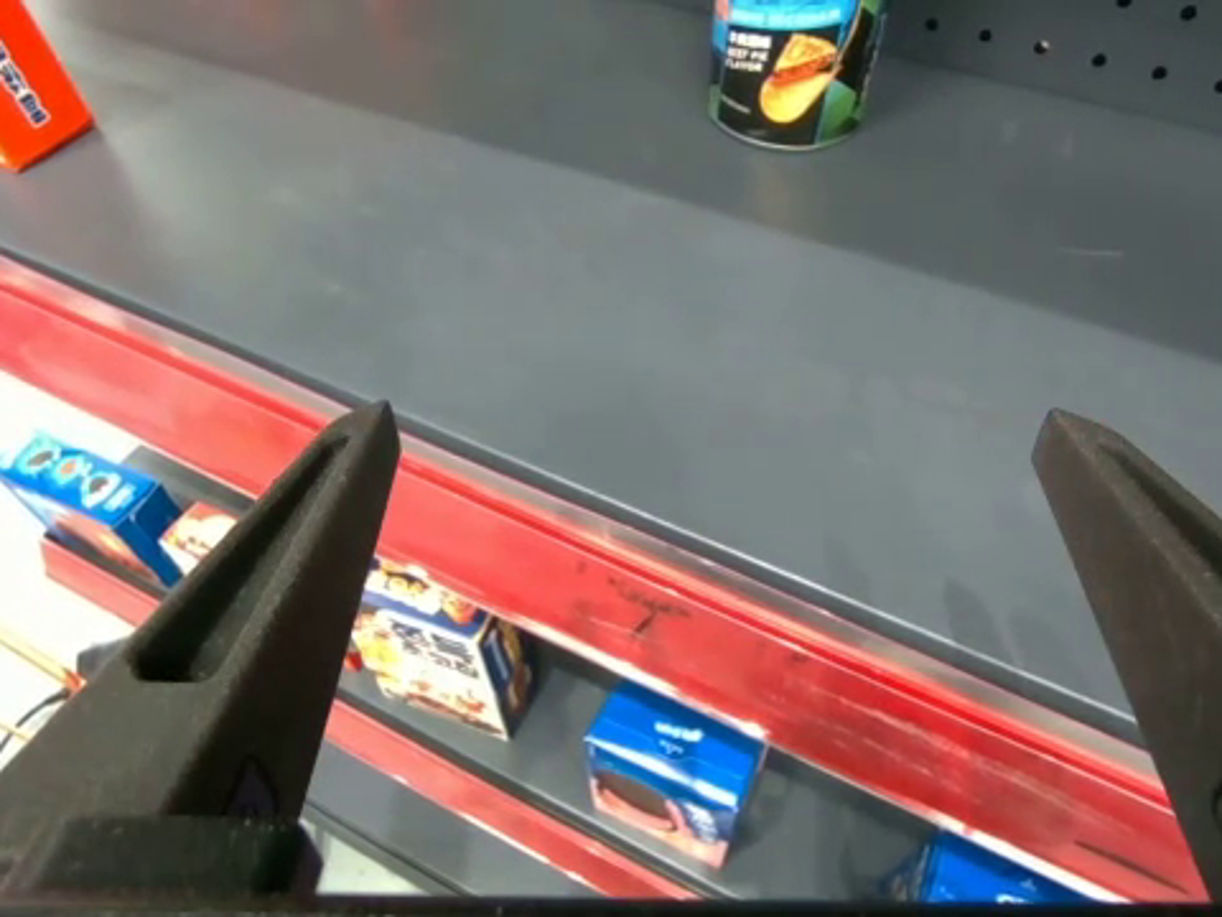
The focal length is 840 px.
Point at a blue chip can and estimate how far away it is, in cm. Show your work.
Location: (795, 47)
Edges: (711, 75), (869, 75)
Size in pixels = 869 - 711 = 158 px
Actual size ≈ 6.7 cm
Distance from the camera = focal length · actual size / size in pixels = 840 · 6.7 / 158 = 35.6 cm
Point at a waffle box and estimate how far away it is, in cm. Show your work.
Location: (675, 765)
Edges: (588, 733), (742, 806)
Size in pixels = √((742 - 588)² + (806 - 733)²) = 170 px
Actual size ≈ 9.4 cm
Distance from the camera = focal length · actual size / size in pixels = 840 · 9.4 / 170 = 46.4 cm
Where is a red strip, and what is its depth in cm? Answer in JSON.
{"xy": [856, 714], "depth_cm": 25.1}
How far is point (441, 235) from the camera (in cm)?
32.1
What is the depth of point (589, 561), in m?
0.263
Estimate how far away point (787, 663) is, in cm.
25.2
